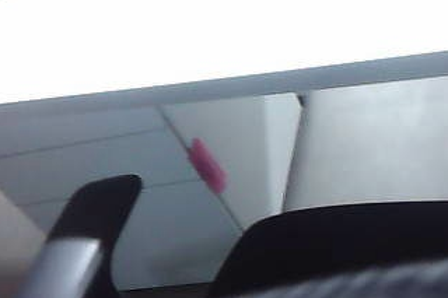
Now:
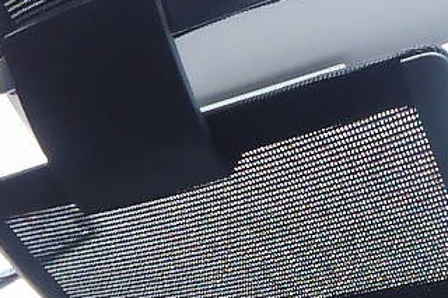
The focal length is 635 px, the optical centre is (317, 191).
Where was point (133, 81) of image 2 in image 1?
out of view
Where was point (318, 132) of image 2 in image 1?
out of view
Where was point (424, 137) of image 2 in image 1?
out of view
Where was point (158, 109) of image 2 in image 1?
out of view
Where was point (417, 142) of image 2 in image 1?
out of view
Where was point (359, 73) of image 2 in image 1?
out of view
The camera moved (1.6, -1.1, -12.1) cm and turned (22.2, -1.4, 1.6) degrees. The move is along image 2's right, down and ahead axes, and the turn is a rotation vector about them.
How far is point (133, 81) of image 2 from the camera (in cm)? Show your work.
Match in image 1: out of view, so can't triangulate
Depth ≈ 43.0 cm
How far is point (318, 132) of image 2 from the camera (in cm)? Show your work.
Match in image 1: out of view, so can't triangulate
Depth ≈ 45.3 cm
